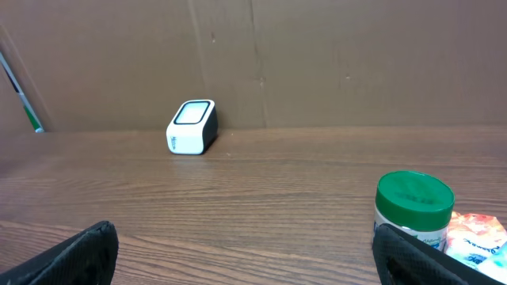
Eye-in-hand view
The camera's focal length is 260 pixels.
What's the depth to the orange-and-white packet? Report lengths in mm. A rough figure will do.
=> 258
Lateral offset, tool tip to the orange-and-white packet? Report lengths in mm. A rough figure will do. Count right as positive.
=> +229
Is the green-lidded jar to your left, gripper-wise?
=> No
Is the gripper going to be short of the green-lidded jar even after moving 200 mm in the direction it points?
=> No
